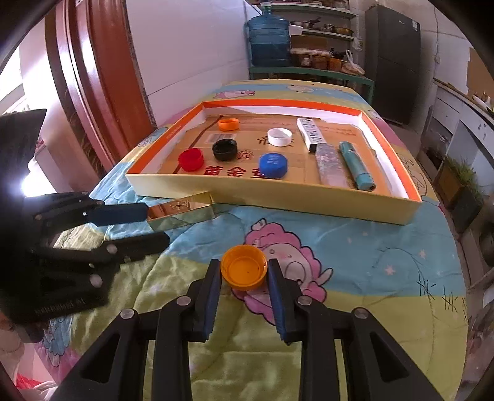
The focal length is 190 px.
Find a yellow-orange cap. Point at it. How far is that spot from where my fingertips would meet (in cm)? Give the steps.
Where the fingertips would meet: pixel (246, 267), depth: about 12.9 cm
Yellow-orange cap: pixel (244, 268), depth: about 12.1 cm
Forward = object depth - fingertip depth = 12.1 - 12.9 = -0.8 cm
Right of the fingertips: about -0.1 cm
Down from the fingertips: about -0.2 cm
Distance = sqrt(forward^2 + right^2 + down^2) = sqrt((-0.8)^2 + (-0.1)^2 + (-0.2)^2) = 0.8 cm
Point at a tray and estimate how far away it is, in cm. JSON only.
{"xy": [278, 197], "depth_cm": 15.3}
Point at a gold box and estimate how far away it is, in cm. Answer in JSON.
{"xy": [182, 211], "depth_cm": 15.4}
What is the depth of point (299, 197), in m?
0.148
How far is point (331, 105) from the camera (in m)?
0.262
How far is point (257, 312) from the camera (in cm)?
11.2
